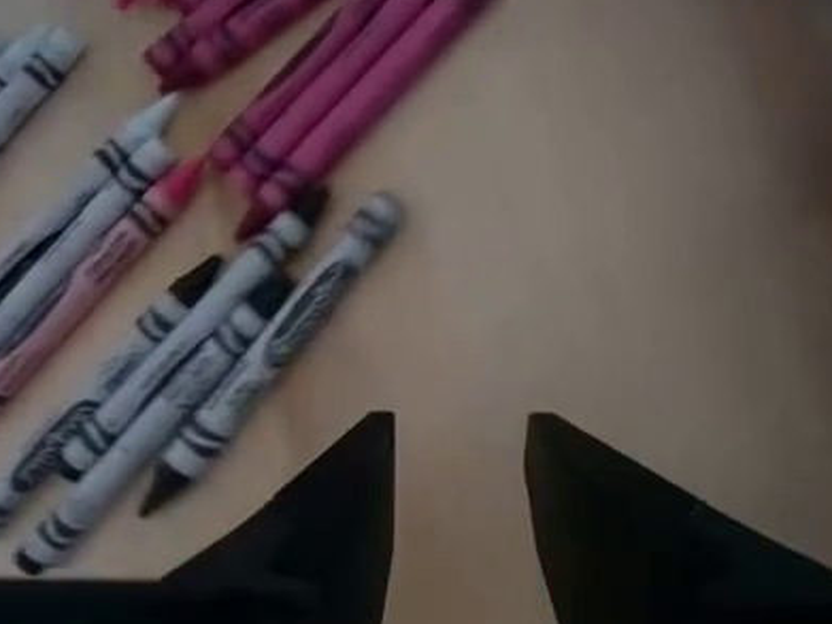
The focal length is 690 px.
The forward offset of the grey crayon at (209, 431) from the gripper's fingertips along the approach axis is 0.039 m.
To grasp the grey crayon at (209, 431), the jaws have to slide left.
